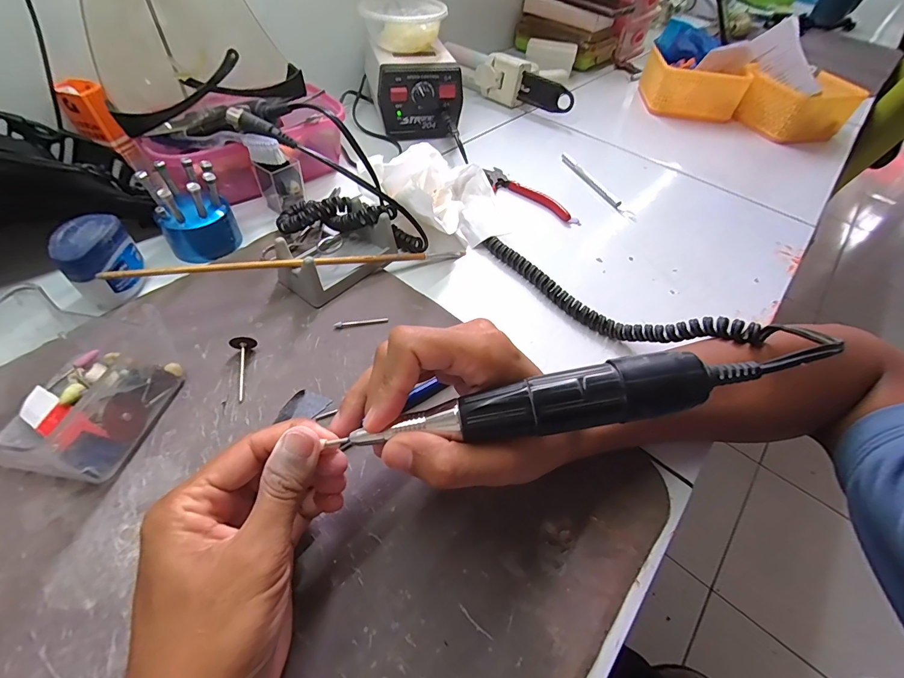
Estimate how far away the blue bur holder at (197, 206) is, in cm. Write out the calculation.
Edge pixels: (160, 160), (208, 262)
True size ≈ 9.8 cm
Size in the image = √((208 - 160)² + (262 - 160)²) = 113 px
Focal length ≈ 410 px
Depth = focal length · true size / size in the image = 410 · 9.8 / 113 = 35.6 cm
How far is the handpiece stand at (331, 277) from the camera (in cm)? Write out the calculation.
Edge pixels: (277, 275), (397, 248)
True size ≈ 10.7 cm
Size in the image = √((397 - 277)² + (275 - 248)²) = 123 px
Depth = focal length · true size / size in the image = 410 · 10.7 / 123 = 35.7 cm
